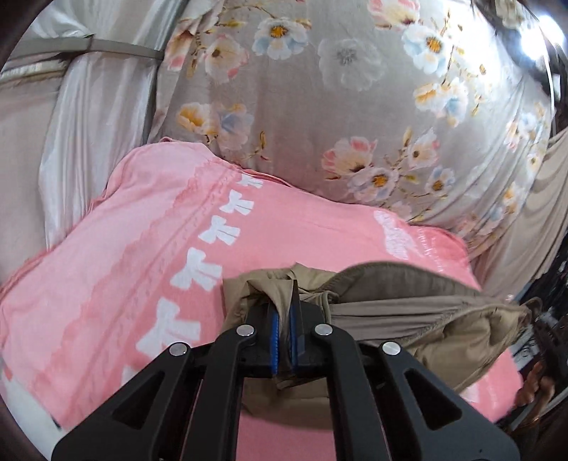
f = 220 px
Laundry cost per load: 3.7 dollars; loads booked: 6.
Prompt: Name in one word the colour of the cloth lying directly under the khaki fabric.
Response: Pink

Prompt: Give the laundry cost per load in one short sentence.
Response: The laundry costs 3.7 dollars per load.

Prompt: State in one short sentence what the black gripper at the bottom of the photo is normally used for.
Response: It is used for grasping and moving objects.

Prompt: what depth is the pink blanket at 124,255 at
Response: about 376 mm

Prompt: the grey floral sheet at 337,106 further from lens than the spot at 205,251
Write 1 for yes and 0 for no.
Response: 1

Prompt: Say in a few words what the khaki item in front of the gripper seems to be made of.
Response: Soft woven fabric

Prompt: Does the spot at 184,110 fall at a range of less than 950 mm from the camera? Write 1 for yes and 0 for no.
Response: 1

